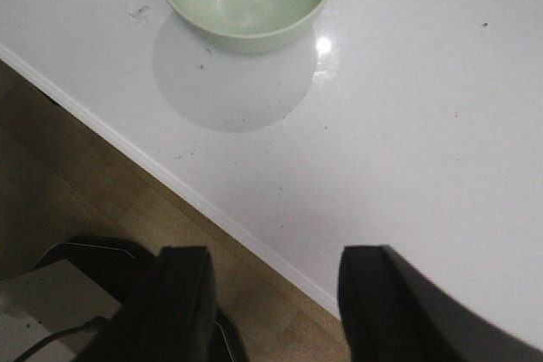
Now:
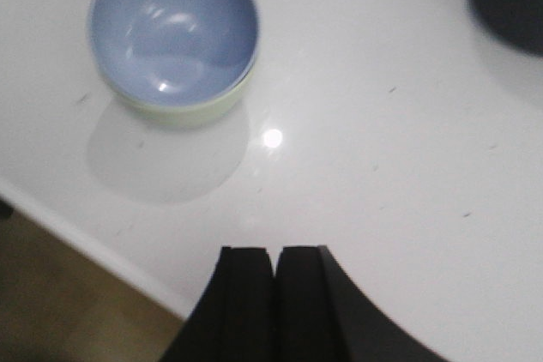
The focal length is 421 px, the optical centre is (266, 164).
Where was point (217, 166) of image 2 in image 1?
[281, 98]
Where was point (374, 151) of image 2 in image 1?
[456, 92]
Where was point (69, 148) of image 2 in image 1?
[130, 65]
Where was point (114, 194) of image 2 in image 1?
[175, 119]
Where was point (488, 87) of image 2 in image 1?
out of view
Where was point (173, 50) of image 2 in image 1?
out of view
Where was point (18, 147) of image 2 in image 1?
[78, 59]
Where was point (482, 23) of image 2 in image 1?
out of view
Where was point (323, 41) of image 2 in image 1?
out of view
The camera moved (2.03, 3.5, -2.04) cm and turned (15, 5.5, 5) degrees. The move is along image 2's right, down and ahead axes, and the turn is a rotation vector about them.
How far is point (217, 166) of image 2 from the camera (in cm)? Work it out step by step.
Match in image 1: (281, 98)
Lens distortion: small
With the camera's turn undone = (281, 98) rotated by (-15, -5.5, -5) degrees = (239, 210)
Parallax in y = 210 - 166 = 44 px
Pixels from centre = 210 - 164 = 46 px
Depth = (focal length * move down - pixels from centre * move ahead) / parallax = (421 * 3.5 - 46 * (-2.04)) / 44 = (1473.5 - (-93.84)) / 44 = 1567.34 / 44 = 35.6 cm
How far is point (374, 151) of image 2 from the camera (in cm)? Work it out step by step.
Match in image 1: (456, 92)
Lens distortion: small
With the camera's turn undone = (456, 92) rotated by (-15, -5.5, -5) degrees = (405, 190)
Parallax in y = 190 - 151 = 39 px
Pixels from centre = 190 - 164 = 26 px
Depth = (focal length * move down - pixels from centre * move ahead) / parallax = (421 * 3.5 - 26 * (-2.04)) / 39 = (1473.5 - (-53.04)) / 39 = 1526.54 / 39 = 39.1 cm
